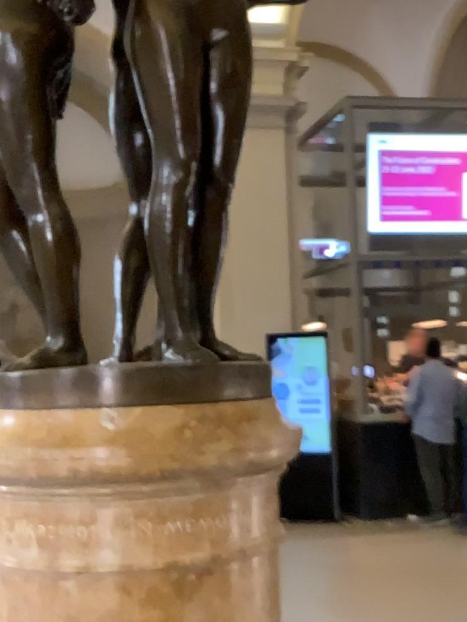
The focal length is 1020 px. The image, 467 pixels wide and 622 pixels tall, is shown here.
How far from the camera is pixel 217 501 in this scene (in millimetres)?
1468

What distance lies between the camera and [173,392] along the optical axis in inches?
58.0

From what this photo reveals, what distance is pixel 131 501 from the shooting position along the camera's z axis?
144 centimetres

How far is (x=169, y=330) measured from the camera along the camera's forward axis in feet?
5.15

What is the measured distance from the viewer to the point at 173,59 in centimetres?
151

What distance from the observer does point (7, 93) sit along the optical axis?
156 centimetres

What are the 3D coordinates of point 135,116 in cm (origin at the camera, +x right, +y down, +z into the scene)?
(-15, -30, 157)

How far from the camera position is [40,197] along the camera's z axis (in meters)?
1.57

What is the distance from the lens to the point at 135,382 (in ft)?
4.81

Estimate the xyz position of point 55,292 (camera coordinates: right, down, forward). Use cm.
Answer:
(-27, -3, 159)

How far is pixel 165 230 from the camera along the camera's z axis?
158cm

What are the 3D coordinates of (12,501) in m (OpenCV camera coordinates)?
(-0.32, 0.27, 1.49)
